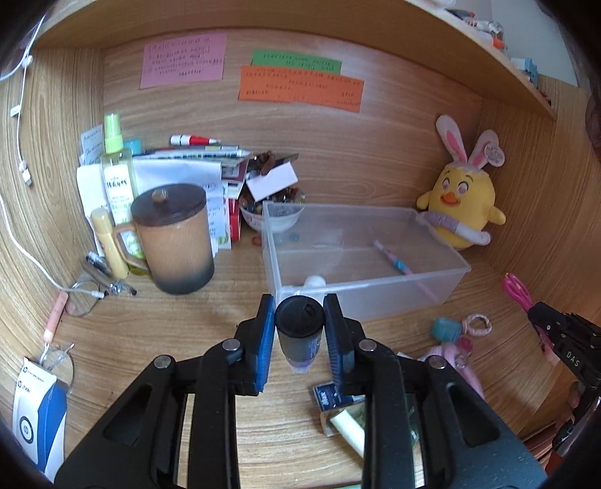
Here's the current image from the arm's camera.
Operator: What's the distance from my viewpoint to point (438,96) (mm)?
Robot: Judging by eye, point (438,96) is 342 mm from the camera.
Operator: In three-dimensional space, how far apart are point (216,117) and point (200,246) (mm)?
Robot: Point (200,246) lies at a distance from point (216,117) of about 226 mm.
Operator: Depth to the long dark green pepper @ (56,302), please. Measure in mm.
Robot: The camera can't see the long dark green pepper from here.
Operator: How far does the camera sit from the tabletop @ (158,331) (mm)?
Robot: The tabletop @ (158,331) is at a depth of 208 mm.
